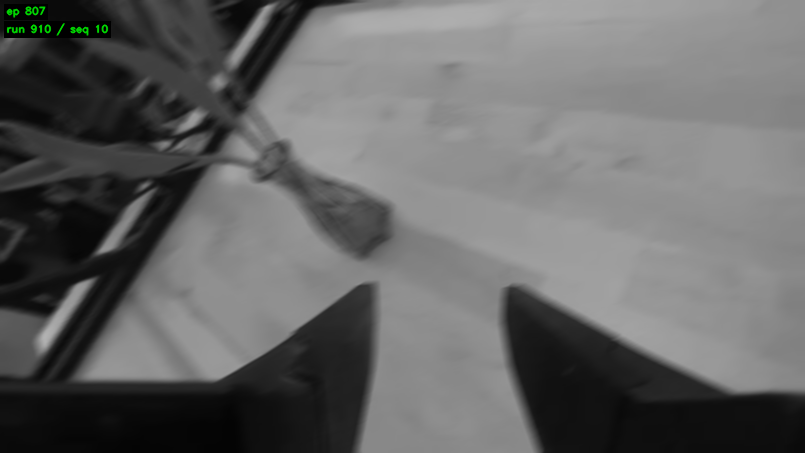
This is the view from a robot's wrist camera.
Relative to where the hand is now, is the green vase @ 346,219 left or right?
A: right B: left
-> B: left
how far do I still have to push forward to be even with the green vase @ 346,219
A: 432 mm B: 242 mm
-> B: 242 mm
